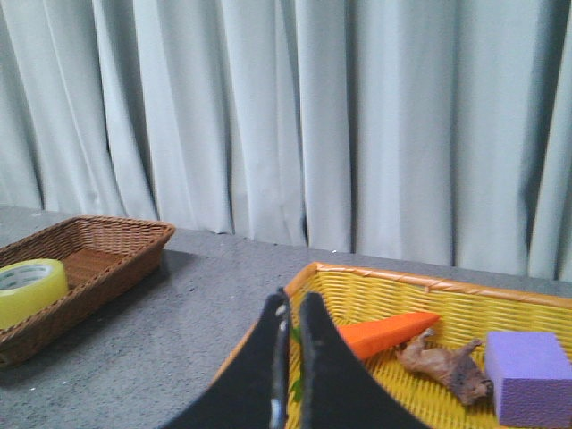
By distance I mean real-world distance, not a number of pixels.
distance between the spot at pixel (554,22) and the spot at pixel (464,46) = 10.4 cm
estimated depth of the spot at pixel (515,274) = 65.2 cm
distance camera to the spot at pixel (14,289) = 57.0 cm
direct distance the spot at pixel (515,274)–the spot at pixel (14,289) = 69.3 cm
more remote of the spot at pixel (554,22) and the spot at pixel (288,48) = the spot at pixel (288,48)
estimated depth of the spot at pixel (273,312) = 9.9 cm
